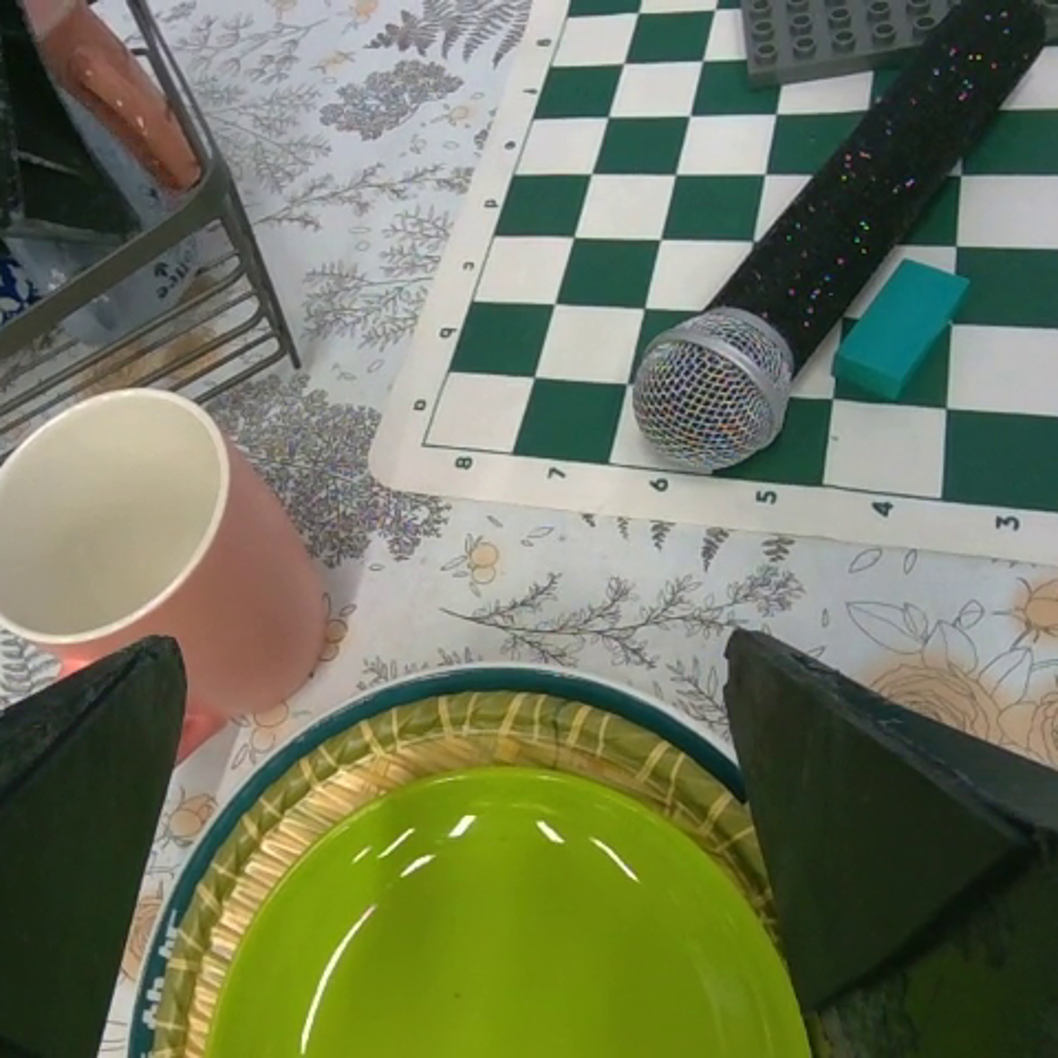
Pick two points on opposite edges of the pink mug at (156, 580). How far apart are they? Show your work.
True span ≈ 11.4 cm
Edges: (31, 437), (266, 706)
Span in the image = √((266 - 31)² + (706 - 437)²) = 357 px
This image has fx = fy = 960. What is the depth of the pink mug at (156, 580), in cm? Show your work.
Depth = focal length × true span / span in the image = 960 × 11.4 / 357 = 30.7 cm
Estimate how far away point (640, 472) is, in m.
0.34
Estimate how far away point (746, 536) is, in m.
0.32
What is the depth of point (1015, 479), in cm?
30.7
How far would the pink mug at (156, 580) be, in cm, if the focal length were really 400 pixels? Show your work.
Depth = focal length × true span / span in the image = 400 × 11.4 / 357 = 12.8 cm
